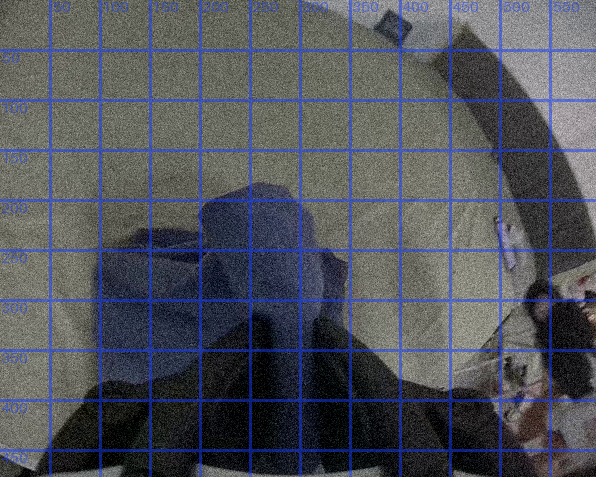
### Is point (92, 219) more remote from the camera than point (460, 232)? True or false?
false

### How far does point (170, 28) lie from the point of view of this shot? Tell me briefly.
Point (170, 28) sits about 26.6 cm away.

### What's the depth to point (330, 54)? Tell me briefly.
Looks like 43.9 cm.

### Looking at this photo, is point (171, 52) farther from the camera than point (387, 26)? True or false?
false

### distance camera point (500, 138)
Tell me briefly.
It's 65.6 cm away.

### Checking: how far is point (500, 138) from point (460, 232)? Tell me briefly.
Around 62.1 cm.

